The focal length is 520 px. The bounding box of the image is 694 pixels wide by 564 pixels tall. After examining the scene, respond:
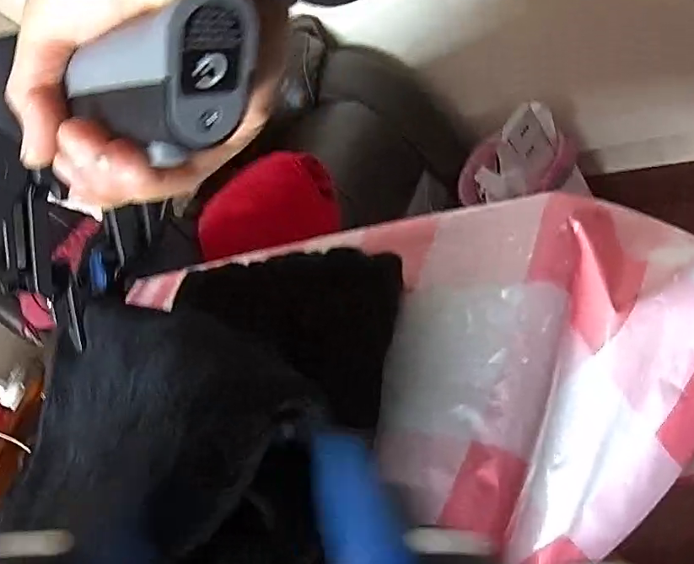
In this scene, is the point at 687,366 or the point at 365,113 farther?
the point at 365,113

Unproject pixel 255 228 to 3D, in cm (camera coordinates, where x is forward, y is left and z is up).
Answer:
(73.4, 13.0, 7.8)

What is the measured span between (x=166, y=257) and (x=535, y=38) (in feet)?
2.43

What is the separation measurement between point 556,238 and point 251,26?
0.387ft

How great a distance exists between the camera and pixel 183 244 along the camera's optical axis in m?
0.76

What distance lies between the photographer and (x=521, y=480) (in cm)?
13.2

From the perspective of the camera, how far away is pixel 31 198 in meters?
0.20

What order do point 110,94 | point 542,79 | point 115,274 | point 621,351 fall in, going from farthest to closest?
point 542,79 → point 115,274 → point 621,351 → point 110,94

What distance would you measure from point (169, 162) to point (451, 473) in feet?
0.38

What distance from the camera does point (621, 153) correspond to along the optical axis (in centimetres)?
92.7

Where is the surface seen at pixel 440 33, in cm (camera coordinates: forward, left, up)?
(89.6, -19.4, 46.7)

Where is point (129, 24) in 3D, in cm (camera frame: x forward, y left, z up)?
(11.5, 5.3, 6.9)

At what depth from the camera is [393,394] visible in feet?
0.57

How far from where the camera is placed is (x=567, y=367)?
0.539 feet

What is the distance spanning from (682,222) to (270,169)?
2.406ft

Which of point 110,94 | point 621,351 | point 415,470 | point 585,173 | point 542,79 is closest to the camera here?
point 110,94

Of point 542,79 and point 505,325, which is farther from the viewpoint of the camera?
point 542,79

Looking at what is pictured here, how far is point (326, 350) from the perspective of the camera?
0.565 ft

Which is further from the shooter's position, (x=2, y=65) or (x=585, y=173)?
(x=585, y=173)

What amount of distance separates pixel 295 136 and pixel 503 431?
33.73 inches

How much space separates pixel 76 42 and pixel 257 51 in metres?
0.06

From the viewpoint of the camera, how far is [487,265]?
18.4 centimetres

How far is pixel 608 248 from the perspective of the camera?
178 millimetres
